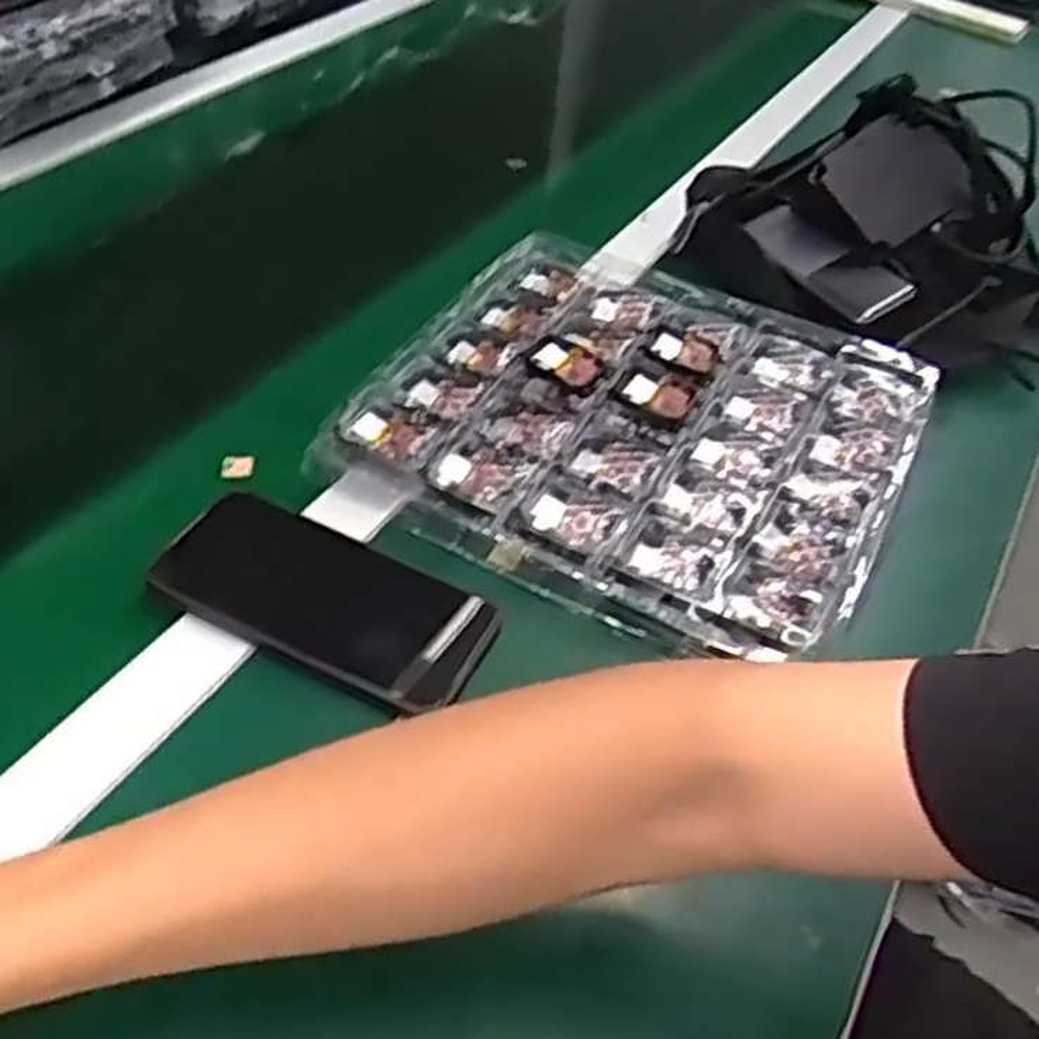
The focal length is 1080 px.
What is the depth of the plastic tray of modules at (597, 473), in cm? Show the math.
Endpoints: (372, 370), (883, 540)
Physical size ~ 30.7 cm
Size in the image = sqrt((883 - 372)**2 + (540 - 370)**2) = 539 px
Depth = focal length * physical size / size in the image = 1080 * 30.7 / 539 = 61.5 cm
